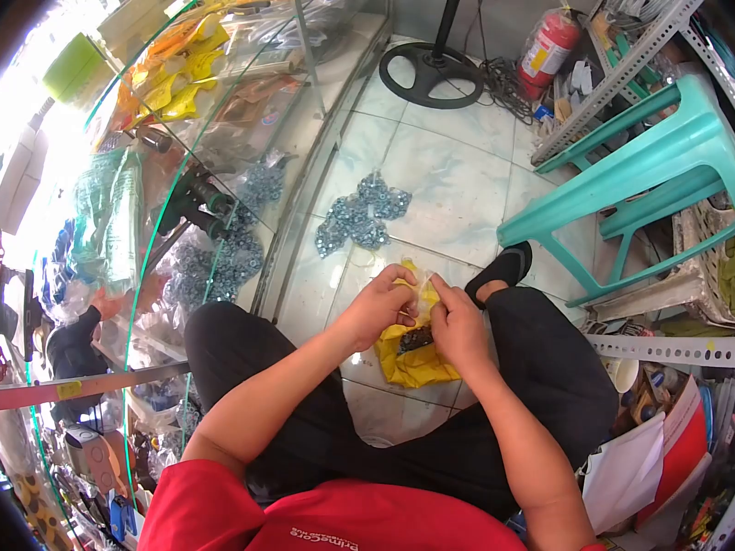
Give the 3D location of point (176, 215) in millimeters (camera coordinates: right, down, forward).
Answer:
(-359, -112, 430)

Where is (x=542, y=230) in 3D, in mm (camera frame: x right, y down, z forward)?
(433, -114, 596)

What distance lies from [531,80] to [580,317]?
0.922m

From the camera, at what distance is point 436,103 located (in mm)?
836

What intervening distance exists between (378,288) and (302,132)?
0.532m

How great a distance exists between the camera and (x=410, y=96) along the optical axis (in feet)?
2.782

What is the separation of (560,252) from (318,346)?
634mm

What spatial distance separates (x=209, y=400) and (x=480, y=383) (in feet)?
1.295

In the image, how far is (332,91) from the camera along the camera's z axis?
0.688 meters

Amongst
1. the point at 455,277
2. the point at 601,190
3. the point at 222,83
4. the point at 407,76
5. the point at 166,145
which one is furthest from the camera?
the point at 407,76

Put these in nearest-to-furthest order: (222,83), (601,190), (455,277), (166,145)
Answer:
(166,145) → (601,190) → (222,83) → (455,277)

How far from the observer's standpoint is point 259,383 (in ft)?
1.020

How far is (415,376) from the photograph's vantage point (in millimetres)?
622

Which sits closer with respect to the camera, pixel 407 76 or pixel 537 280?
pixel 537 280

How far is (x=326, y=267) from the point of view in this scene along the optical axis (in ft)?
2.521

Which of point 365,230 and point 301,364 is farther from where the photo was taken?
point 365,230

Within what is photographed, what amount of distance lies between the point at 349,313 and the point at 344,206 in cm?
46.8

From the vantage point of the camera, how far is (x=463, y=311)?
35.7 cm

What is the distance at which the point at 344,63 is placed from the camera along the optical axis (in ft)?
2.377

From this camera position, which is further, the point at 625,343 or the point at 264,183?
the point at 264,183

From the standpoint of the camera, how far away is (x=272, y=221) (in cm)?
62.3

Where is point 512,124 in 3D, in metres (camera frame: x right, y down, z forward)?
(0.533, -0.573, 0.842)

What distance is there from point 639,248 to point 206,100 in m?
1.419
